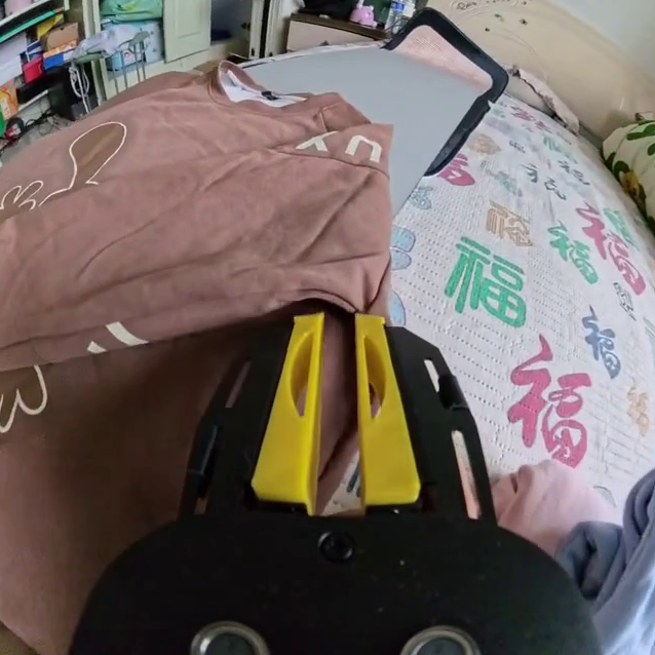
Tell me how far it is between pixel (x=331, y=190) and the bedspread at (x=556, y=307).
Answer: About 0.301 meters apart.
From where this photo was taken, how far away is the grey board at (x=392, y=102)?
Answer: 0.486 meters from the camera.
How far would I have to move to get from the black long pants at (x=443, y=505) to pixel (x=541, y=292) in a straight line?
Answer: I can't spot any black long pants.
